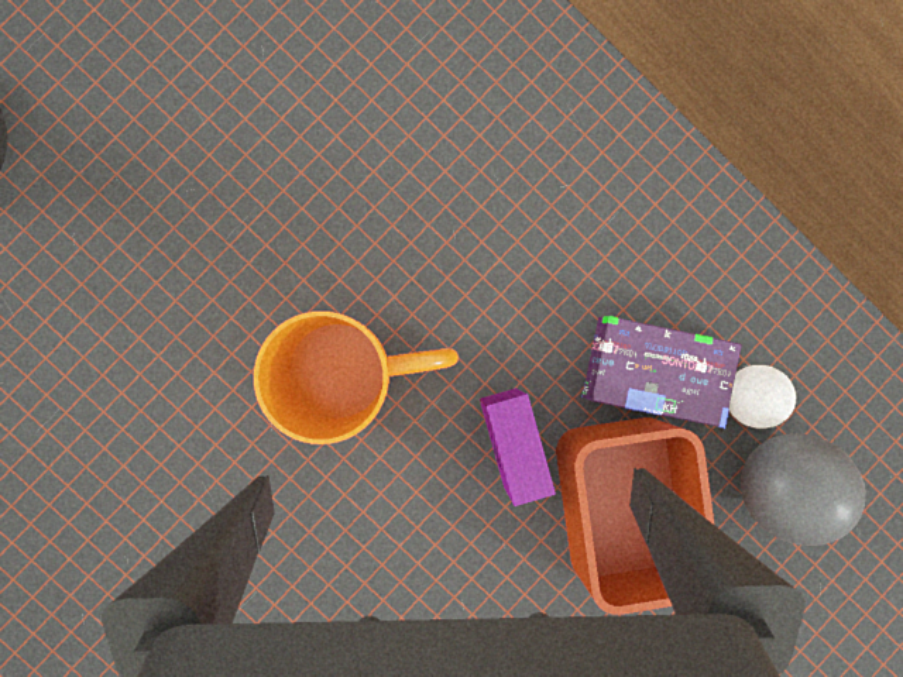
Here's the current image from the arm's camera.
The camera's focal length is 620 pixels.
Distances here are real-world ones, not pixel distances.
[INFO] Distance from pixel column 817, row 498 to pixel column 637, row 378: 4.6 inches
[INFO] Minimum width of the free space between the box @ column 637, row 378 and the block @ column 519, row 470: 1.6 inches
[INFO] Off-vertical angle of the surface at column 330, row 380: 90°
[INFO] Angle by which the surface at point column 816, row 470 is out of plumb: 55°
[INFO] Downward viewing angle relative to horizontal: 87°
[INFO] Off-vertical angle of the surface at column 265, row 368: 2°
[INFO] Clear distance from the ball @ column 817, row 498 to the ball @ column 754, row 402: 0.3 inches
